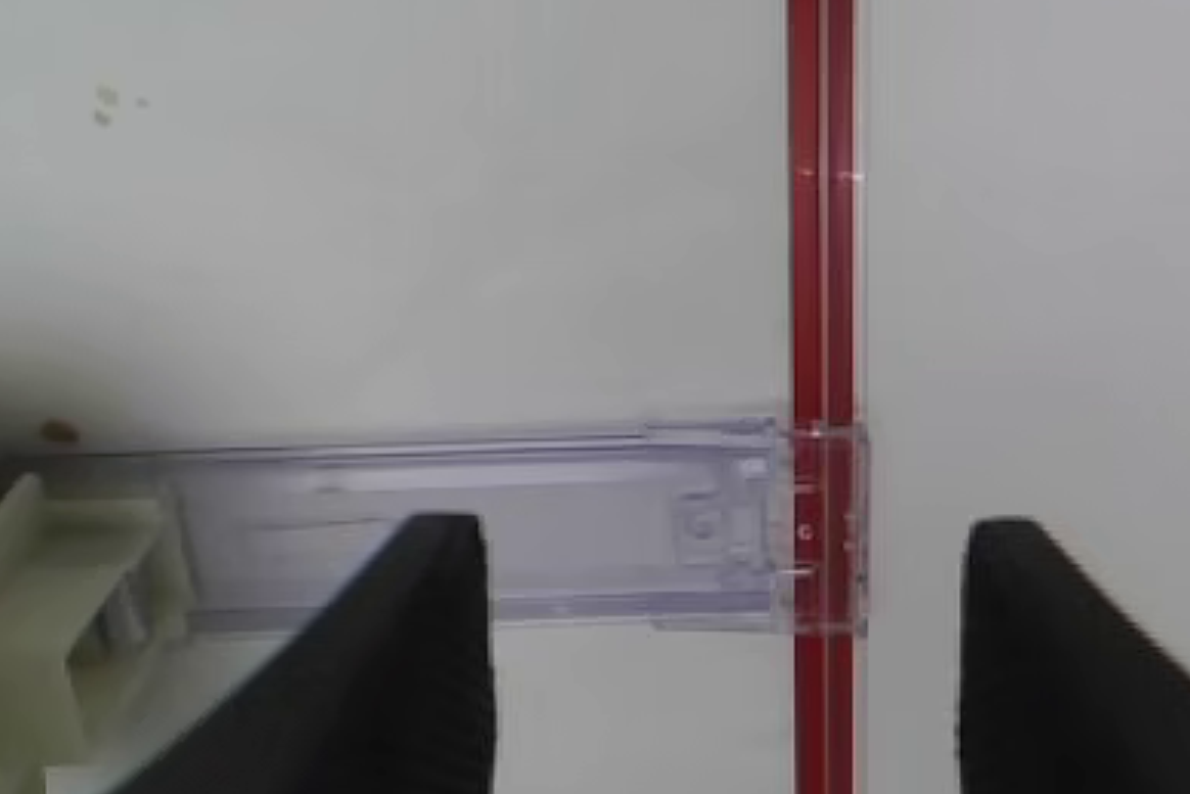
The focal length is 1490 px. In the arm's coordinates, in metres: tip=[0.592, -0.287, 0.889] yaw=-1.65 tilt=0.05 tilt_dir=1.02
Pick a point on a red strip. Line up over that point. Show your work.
Red strip: pixel (820, 789)
Going straight down, the gripper lands at: (760, 169)
Error right in the image ≈ 0.006 m
Error up in the image ≈ 0.016 m, after correcting for the viewing angle (in raw pixels, the point is below the landing spot)
Image right, in the arm's axes = (cos(yaw), sin(yaw)) = (cos(-1.65), sin(-1.65)) = (-0.079, -0.997)
Image up, in the arm's axes = (-sin(yaw), cos(yaw)) = (0.997, -0.079)
Move = error right × image right + error up × image up = 0.006 × (-0.079, -0.997) + 0.016 × (0.997, -0.079) = (0.015, -0.007) m
New position = tip + move = (0.592, -0.287) + (0.015, -0.007) = (0.607, -0.294) m
Distance to move = √(0.015² + (-0.007)²) = 0.017 m
Lined up already (within 0.02 m)? 0.017 < 0.02, so yes
